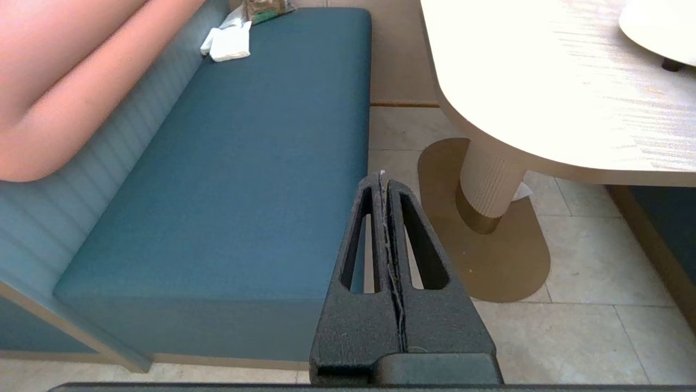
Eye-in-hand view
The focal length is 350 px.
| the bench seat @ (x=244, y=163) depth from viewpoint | 747 mm |
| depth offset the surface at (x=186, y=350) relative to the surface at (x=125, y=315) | 156 mm |
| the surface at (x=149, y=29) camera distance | 718 mm |
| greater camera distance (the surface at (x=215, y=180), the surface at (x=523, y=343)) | The surface at (x=523, y=343) |
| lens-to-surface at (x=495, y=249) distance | 1091 mm |
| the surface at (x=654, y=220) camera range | 1075 mm |
